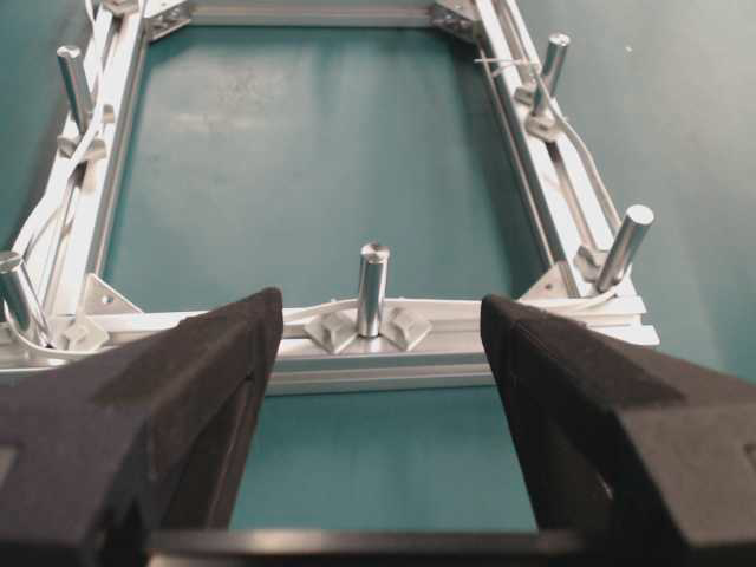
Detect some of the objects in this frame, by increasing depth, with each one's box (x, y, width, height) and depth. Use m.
1. metal peg: [0, 252, 51, 94]; 0.315 m
2. metal peg: [357, 243, 33, 95]; 0.317 m
3. metal peg: [595, 204, 59, 88]; 0.348 m
4. white cable: [284, 299, 74, 25]; 0.358 m
5. white cable: [4, 0, 101, 360]; 0.400 m
6. metal peg: [57, 46, 37, 87]; 0.401 m
7. aluminum frame: [0, 0, 659, 395]; 0.425 m
8. metal peg: [532, 33, 39, 84]; 0.442 m

